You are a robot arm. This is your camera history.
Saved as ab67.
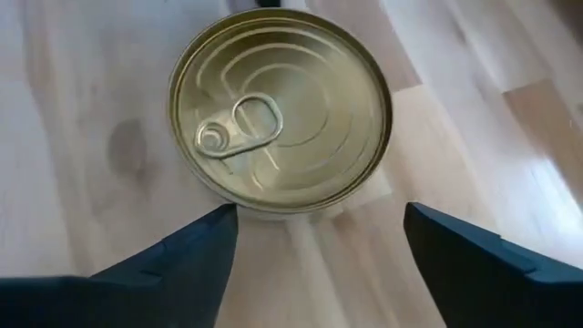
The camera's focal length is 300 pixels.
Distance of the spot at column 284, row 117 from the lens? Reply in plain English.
The spot at column 284, row 117 appears at a camera distance of 11.8 cm.
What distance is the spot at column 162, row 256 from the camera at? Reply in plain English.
The spot at column 162, row 256 appears at a camera distance of 6.6 cm.
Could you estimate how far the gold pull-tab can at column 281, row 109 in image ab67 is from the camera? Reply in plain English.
Judging by eye, the gold pull-tab can at column 281, row 109 in image ab67 is 11.9 cm from the camera.
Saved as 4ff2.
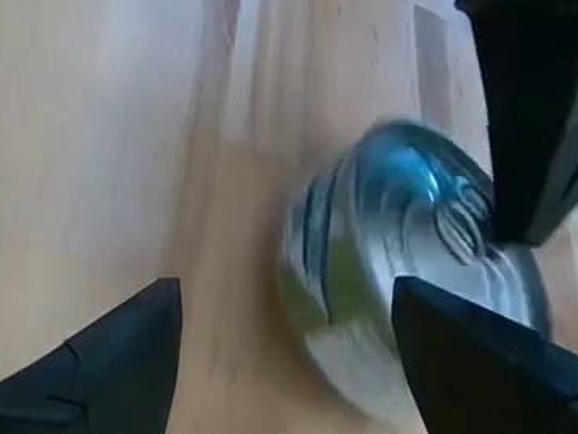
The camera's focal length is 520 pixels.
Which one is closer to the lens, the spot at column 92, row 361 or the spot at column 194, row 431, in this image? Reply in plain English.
From the camera's viewpoint, the closer of the spot at column 92, row 361 and the spot at column 194, row 431 is the spot at column 92, row 361.
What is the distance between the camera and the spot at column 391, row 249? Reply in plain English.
From the viewpoint of this photo, the spot at column 391, row 249 is 14.2 cm away.
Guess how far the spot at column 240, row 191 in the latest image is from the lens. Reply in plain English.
Seen from the camera, the spot at column 240, row 191 in the latest image lies at a depth of 16.7 cm.
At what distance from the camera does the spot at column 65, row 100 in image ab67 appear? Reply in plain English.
From where the picture was taken, the spot at column 65, row 100 in image ab67 is about 13.4 cm away.
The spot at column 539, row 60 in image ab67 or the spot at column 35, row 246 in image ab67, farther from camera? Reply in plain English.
Comparing the spot at column 539, row 60 in image ab67 with the spot at column 35, row 246 in image ab67, the object at greater depth is the spot at column 539, row 60 in image ab67.
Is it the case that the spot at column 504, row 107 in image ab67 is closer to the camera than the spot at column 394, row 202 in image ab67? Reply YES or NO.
NO
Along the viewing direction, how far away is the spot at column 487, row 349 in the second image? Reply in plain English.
The z-distance from the camera to the spot at column 487, row 349 in the second image is 7.5 cm.
